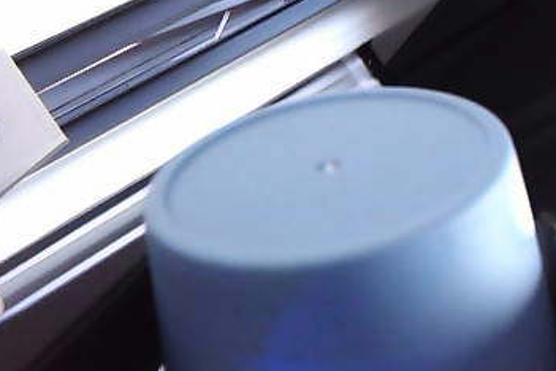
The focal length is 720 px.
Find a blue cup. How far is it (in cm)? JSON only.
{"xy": [339, 254], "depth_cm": 9.0}
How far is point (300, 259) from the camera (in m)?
0.090
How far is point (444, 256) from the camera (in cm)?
9.3
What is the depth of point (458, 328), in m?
0.093
